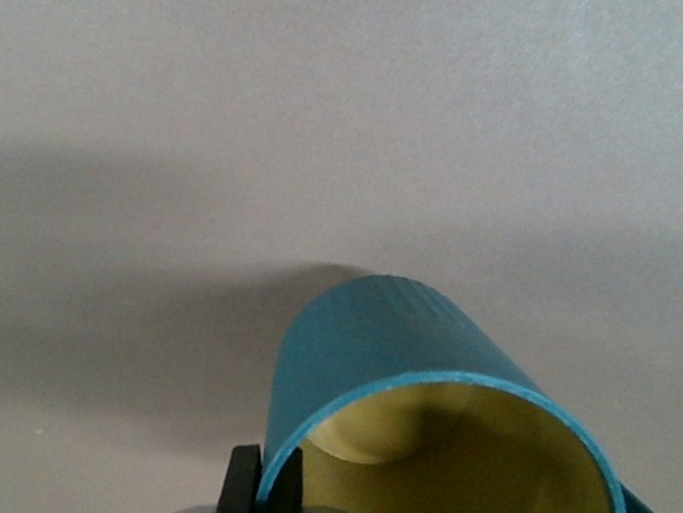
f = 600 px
- How distant is the point at <320, 6> from the cup @ <429, 395> in m?
- ~0.15 m
- distance camera the point at <145, 176>
Measure in m.
- ~0.23 m
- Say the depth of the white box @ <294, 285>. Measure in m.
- no white box visible
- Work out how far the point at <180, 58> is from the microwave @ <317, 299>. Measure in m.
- not in the image
